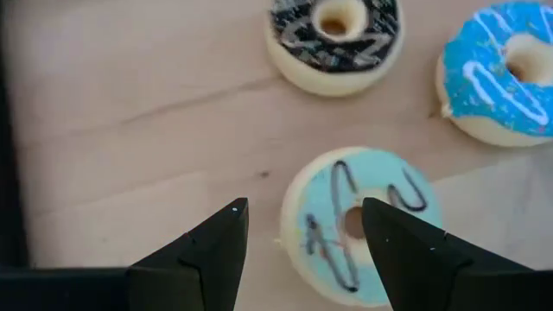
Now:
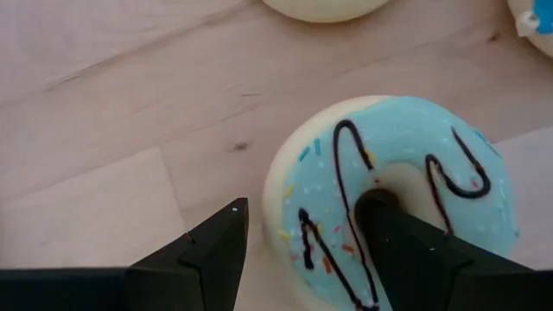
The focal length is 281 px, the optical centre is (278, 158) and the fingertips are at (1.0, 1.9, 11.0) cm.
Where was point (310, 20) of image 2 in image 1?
[316, 93]
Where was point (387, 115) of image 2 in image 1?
[366, 159]
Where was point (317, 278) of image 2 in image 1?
[315, 262]
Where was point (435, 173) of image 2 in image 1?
[393, 195]
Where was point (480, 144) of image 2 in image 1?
[421, 181]
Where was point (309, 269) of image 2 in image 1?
[310, 254]
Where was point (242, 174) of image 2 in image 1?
[263, 194]
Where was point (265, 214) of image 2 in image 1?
[283, 218]
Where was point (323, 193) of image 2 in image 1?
[325, 204]
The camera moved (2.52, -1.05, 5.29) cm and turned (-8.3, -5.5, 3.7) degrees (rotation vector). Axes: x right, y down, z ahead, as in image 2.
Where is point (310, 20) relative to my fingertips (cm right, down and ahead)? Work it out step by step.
In image 1: (316, 93)
Lens distortion: small
With the camera's turn undone = (316, 93) rotated by (8.3, 5.5, -3.7) degrees = (340, 43)
Disparity in x = 340 - 310 = 30 px
Pixels from centre = 340 - 278 = 62 px
Depth = (focal length * move right - pixels from centre * move ahead) / disparity = (281 * 2.52 - 62 * 5.29) / 30 = (708.12 - 327.98) / 30 = 380.14 / 30 = 12.7 cm
Right of the camera = (x - centre x) * depth / focal length = (310 - 278) * 12.7 / 281 = 1.4 cm
Down from the camera = (y - centre y) * depth / focal length = (20 - 158) * 12.7 / 281 = -6.2 cm
Offset = (right, down, depth) - fingertips = (1.4, -6.2, 12.7) - (1.0, 1.9, 11.0) = (0.4, -8.1, 1.7) cm
Is that point where the fingertips would close? no
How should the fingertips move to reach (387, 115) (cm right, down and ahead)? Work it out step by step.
In image 1: (366, 159)
Lens distortion: small
With the camera's turn undone = (366, 159) rotated by (8.3, 5.5, -3.7) degrees = (396, 110)
Disparity in x = 396 - 387 = 9 px, too small to triangulate
Estimated depth ~ 9.4 cm
Right of the camera = (x - centre x) * depth / focal length = (387 - 278) * 9.4 / 281 = 3.6 cm
Down from the camera = (y - centre y) * depth / focal length = (115 - 158) * 9.4 / 281 = -1.4 cm
Offset = (right, down, depth) - fingertips = (3.6, -1.4, 9.4) - (1.0, 1.9, 11.0) = (2.6, -3.3, -1.6) cm
Is that point where the fingertips would close? no
